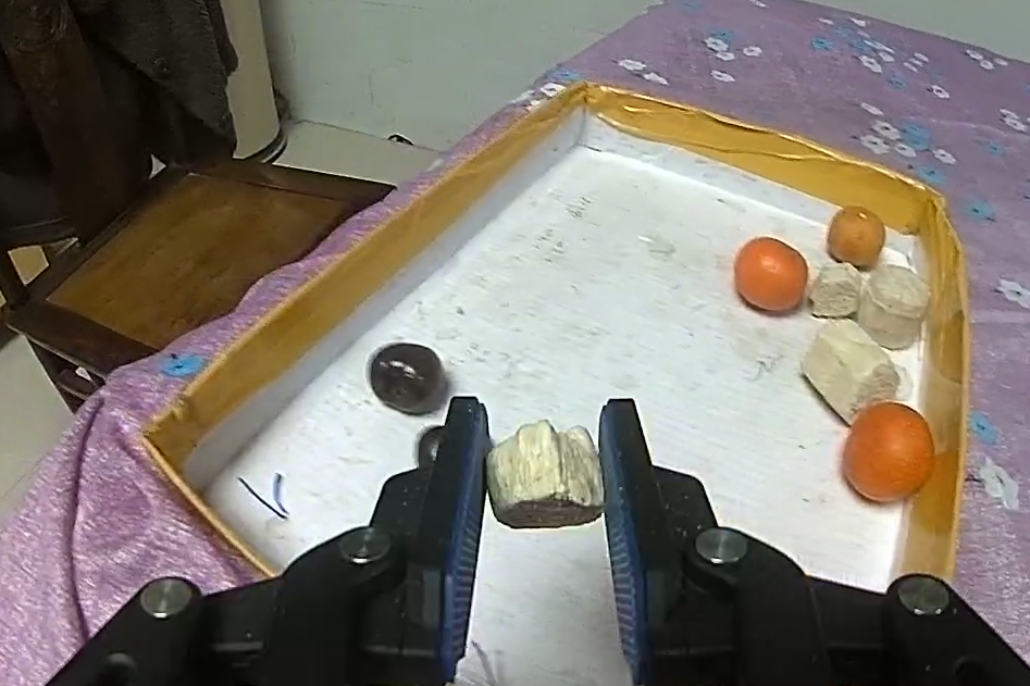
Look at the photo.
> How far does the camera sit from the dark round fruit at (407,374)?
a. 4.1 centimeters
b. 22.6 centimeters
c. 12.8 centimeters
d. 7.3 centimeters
b
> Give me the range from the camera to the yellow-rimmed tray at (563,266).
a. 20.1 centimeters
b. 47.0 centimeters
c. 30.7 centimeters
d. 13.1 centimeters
c
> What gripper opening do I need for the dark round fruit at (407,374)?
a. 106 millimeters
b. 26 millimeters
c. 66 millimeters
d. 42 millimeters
b
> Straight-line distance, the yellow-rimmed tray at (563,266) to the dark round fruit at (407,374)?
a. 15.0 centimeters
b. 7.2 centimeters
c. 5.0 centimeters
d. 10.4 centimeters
d
